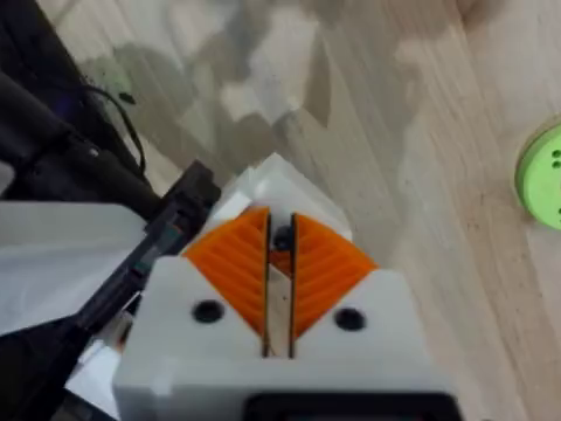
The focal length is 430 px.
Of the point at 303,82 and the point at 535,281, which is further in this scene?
the point at 535,281

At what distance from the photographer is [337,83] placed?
337 millimetres

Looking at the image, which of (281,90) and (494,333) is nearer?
(281,90)

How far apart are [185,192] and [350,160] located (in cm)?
20.6

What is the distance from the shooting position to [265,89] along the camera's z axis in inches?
13.60

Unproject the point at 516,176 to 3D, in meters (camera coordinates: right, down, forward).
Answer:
(0.190, -0.028, 0.351)

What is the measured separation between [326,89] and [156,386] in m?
0.286

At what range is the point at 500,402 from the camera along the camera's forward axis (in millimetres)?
456

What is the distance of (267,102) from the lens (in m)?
0.349

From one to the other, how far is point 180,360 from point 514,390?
457 mm

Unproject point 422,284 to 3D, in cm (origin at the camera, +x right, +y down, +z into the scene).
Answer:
(13.3, 6.9, 40.6)

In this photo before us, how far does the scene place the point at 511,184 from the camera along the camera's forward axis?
1.170ft

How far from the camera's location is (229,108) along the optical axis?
355mm

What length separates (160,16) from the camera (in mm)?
330

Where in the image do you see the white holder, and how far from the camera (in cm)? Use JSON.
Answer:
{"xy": [279, 177], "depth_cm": 20.2}

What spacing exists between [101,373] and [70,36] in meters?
0.271

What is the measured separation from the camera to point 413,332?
11.5 centimetres
